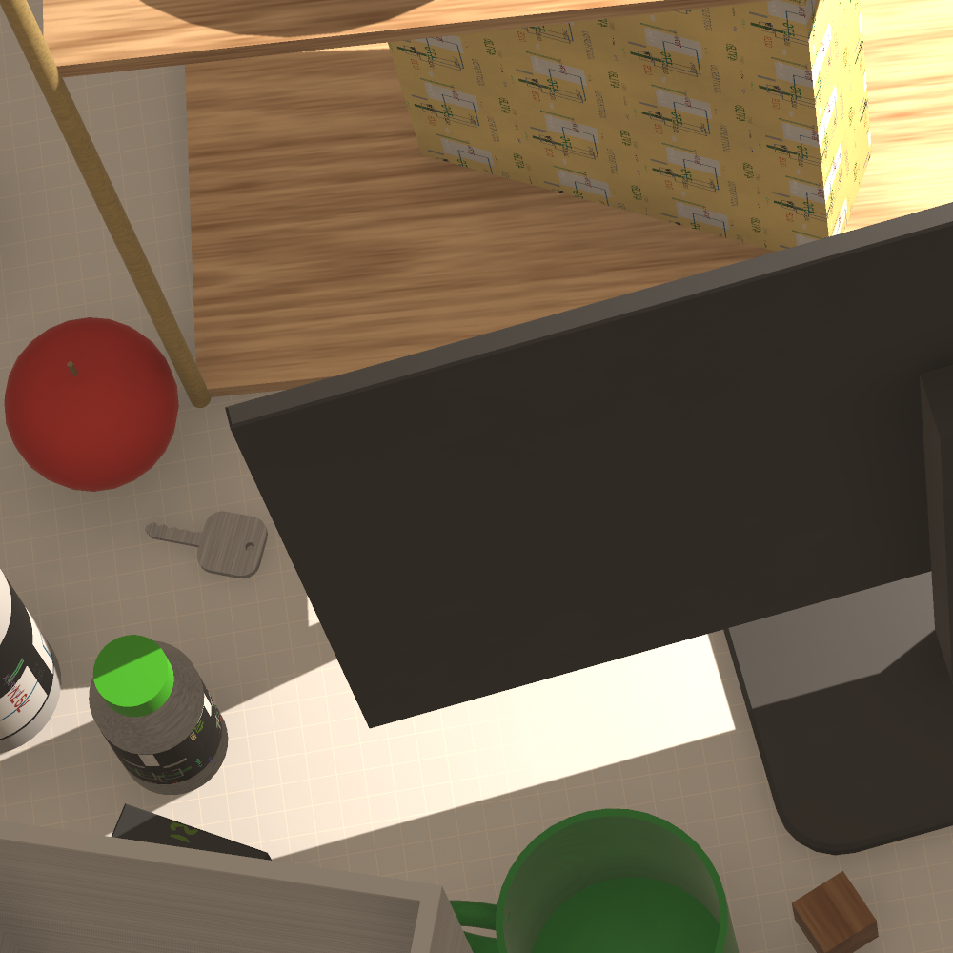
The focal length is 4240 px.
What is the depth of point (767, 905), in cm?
170.6
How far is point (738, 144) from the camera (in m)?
1.711
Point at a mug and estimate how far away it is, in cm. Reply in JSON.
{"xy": [606, 892], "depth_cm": 171.2}
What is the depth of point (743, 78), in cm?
165.2
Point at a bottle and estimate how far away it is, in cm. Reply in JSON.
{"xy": [157, 715], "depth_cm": 168.4}
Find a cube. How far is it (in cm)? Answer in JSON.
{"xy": [835, 917], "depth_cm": 167.6}
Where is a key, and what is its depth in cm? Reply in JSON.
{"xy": [221, 543], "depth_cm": 178.8}
